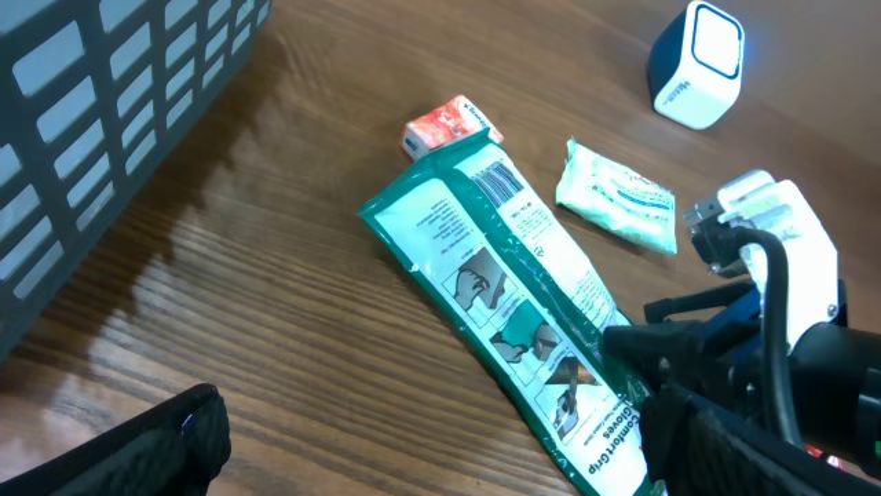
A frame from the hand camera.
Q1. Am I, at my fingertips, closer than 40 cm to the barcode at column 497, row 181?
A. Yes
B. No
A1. A.

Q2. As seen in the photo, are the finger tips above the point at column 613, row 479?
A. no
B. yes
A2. B.

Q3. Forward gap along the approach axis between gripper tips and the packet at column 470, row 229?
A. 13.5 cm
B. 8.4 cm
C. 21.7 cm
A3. C.

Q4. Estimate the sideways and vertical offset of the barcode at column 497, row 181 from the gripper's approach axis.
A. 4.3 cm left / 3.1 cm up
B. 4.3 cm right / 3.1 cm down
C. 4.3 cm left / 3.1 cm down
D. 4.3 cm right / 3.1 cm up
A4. B.

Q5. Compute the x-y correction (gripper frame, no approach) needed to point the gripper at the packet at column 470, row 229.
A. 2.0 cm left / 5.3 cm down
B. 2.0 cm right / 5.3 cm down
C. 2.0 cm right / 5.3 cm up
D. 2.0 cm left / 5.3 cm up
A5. B.

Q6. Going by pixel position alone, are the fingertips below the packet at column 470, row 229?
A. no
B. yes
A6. B.

